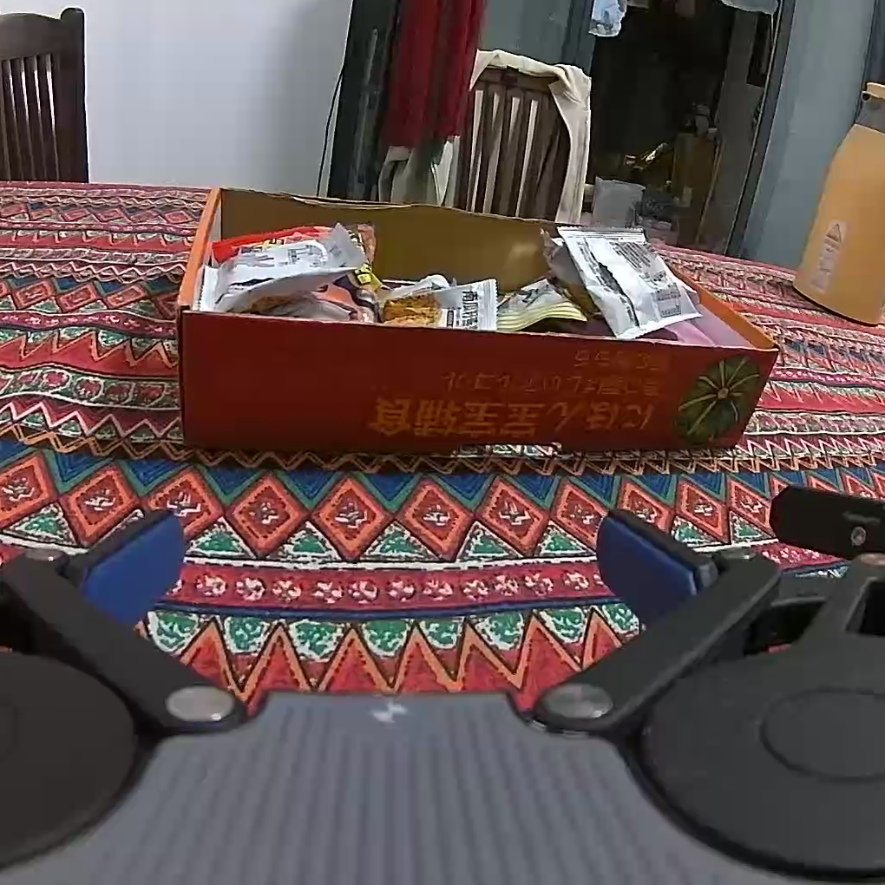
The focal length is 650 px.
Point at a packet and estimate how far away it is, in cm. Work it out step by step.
Position in the image: (539, 299)
Edge pixels: (498, 309), (571, 299)
Span in pixels = √((571 - 498)² + (309 - 299)²) = 74 px
True span ≈ 4.5 cm
Distance from the camera = focal length · true span / span in pixels = 650 · 4.5 / 74 = 39.5 cm
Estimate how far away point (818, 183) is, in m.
2.313
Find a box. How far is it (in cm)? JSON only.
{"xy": [259, 382], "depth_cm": 28.2}
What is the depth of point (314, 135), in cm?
196.1
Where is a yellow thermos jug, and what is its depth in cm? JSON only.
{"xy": [867, 206], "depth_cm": 64.7}
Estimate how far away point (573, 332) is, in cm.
36.2
